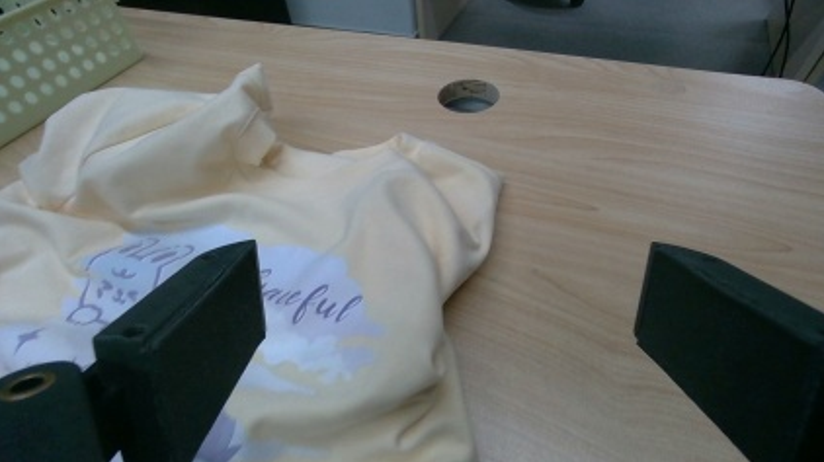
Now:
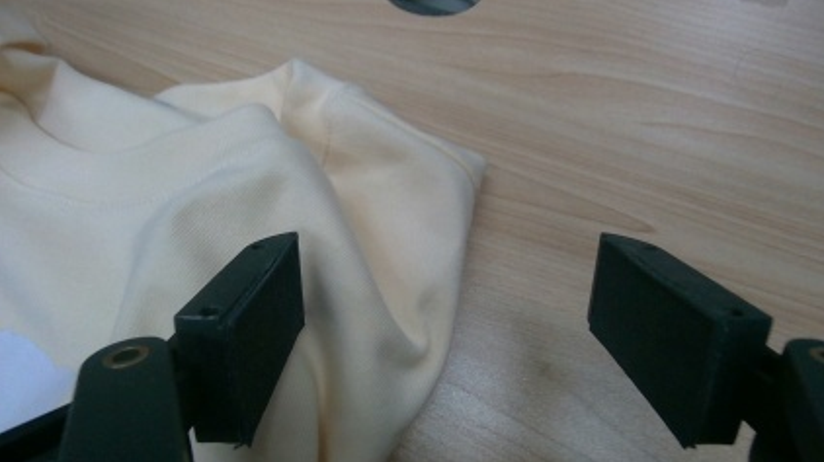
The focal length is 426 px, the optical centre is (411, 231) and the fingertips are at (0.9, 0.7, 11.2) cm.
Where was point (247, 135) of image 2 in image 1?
[386, 161]
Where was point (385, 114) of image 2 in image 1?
[450, 152]
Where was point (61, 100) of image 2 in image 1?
[287, 160]
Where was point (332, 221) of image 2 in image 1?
[434, 193]
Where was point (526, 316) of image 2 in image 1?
[526, 250]
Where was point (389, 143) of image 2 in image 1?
[454, 165]
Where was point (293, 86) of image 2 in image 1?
[403, 144]
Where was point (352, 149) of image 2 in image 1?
[435, 170]
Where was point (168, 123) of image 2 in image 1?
[342, 162]
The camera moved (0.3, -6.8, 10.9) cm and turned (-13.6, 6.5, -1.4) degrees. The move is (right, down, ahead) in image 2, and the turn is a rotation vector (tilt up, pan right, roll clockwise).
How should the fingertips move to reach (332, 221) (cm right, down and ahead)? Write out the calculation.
Match in image 1: (434, 193)
Lens distortion: small
Corrected for the turn = (434, 193) rotated by (13.6, -6.5, 1.4) degrees = (388, 87)
Shift in y = 87 - 221 = -134 px
Pixels from centre = 87 - 231 = -144 px
Depth = (focal length * move down - pixels from centre * move ahead) / shift = (426 * (-6.8) - (-144) * 10.9) / (-134) = (-2896.8 - (-1569.6)) / (-134) = -1327.2 / (-134) = 9.9 cm
Right of the camera = (x - centre x) * depth / focal length = (332 - 411) * 9.9 / 426 = -1.8 cm
Down from the camera = (y - centre y) * depth / focal length = (221 - 231) * 9.9 / 426 = -0.2 cm
From the fingertips = (right, down, depth) - fingertips = (-1.8, -0.2, 9.9) - (0.9, 0.7, 11.2) = (-2.7, -0.9, -1.3) cm
Between the fingers? maybe
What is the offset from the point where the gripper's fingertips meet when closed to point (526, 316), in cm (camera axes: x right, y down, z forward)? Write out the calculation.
Match in image 1: (526, 250)
Lens distortion: small
Corrected for the turn = (526, 250) rotated by (13.6, -6.5, 1.4) degrees = (478, 151)
Shift in y = 151 - 316 = -165 px
Pixels from centre = 151 - 231 = -80 px
Depth = (focal length * move down - pixels from centre * move ahead) / shift = (426 * (-6.8) - (-80) * 10.9) / (-165) = (-2896.8 - (-872)) / (-165) = -2024.8 / (-165) = 12.3 cm
Right of the camera = (x - centre x) * depth / focal length = (526 - 411) * 12.3 / 426 = 3.3 cm
Down from the camera = (y - centre y) * depth / focal length = (316 - 231) * 12.3 / 426 = 2.5 cm
From the fingertips = (right, down, depth) - fingertips = (3.3, 2.5, 12.3) - (0.9, 0.7, 11.2) = (2.4, 1.8, 1.1) cm
Between the fingers? no
